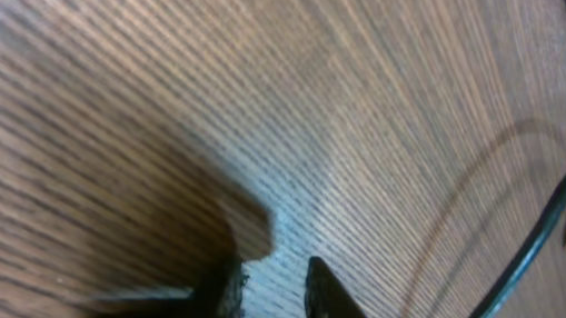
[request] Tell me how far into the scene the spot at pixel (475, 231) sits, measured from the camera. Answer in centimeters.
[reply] Approx. 17.1 centimeters
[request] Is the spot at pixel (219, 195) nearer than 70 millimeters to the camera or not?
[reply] No
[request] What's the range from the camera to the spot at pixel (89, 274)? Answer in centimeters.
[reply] Approx. 7.9 centimeters
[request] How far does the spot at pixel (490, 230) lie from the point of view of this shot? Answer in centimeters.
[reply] Approx. 18.0 centimeters
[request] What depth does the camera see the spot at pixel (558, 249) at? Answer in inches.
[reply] Approx. 9.6 inches
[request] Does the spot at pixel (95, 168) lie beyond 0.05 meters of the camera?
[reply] Yes
